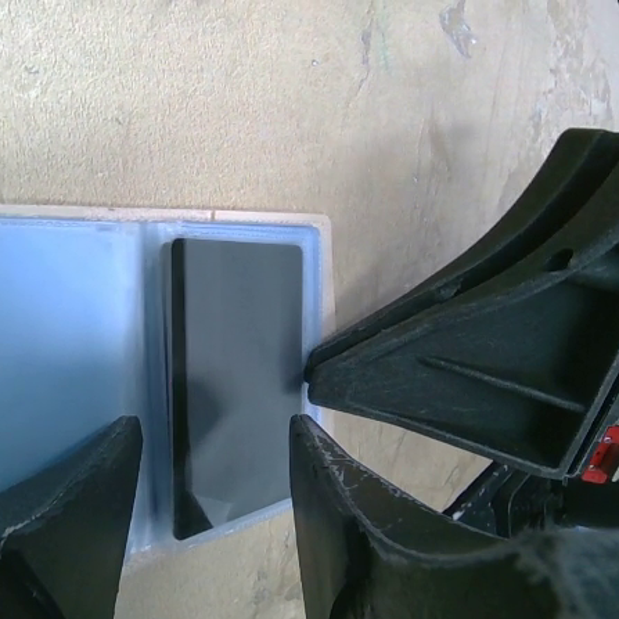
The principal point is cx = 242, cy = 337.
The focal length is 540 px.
- Position of the grey credit card w.r.t. the fingertips, camera axes x right, y down, z forward, in centimetres.
= (0.7, -3.9, 1.8)
